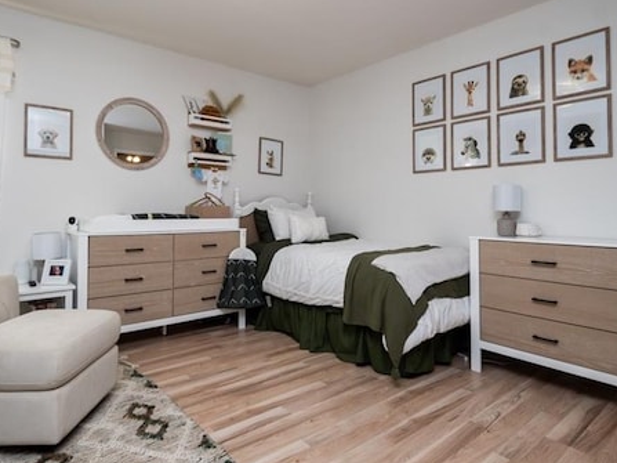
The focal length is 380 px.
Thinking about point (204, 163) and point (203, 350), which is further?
point (204, 163)

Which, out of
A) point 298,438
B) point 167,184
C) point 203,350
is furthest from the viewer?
point 167,184

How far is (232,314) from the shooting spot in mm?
3456

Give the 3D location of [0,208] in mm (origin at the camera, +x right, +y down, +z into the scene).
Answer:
(-2159, -167, 2615)

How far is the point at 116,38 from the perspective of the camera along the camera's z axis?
122 inches

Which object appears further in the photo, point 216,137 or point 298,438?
point 216,137

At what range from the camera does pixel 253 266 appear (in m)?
3.20

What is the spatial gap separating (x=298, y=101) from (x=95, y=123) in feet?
7.20

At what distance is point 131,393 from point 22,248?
149 cm

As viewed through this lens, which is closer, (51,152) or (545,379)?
(545,379)

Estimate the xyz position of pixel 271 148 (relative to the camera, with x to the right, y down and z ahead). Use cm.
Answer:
(-41, -91, 413)

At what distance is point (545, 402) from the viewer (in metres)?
2.07

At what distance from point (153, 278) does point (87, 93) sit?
159 cm

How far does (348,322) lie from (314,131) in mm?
2637

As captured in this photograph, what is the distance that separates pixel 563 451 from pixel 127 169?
336 cm

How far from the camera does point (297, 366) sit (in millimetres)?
2494

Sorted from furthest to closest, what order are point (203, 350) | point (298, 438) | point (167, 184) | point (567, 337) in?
point (167, 184), point (203, 350), point (567, 337), point (298, 438)

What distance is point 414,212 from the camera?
11.3 feet

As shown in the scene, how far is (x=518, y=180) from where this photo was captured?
2.80 m

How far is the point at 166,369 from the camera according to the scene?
2401 millimetres

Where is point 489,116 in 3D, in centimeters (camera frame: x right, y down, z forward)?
(138, -88, 293)

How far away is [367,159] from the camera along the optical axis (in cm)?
385

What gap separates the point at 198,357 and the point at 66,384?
3.58ft
